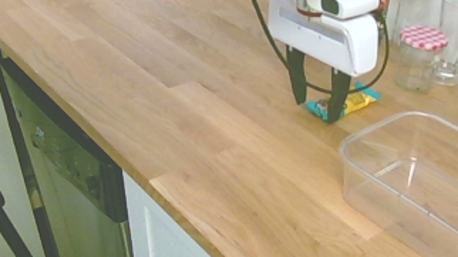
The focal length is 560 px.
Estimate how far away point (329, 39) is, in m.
0.753
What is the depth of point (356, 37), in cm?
70.8
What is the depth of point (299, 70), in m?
0.857
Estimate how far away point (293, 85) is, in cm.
87.3
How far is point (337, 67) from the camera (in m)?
0.772
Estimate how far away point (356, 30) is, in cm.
70.6
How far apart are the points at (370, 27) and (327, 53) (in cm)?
7.4
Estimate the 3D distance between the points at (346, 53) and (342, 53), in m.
0.009
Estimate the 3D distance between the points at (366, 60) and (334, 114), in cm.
11.1
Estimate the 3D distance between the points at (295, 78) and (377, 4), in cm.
19.2
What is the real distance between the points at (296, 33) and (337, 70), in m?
0.088
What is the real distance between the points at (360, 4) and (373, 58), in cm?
7.4
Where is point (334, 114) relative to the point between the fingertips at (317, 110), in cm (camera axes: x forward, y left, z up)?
-4.7, -2.4, -1.2
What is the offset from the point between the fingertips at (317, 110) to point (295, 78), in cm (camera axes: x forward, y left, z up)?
-0.3, 3.5, 4.8
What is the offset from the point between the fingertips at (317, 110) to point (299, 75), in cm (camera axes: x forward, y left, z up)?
-0.3, 2.8, 5.2
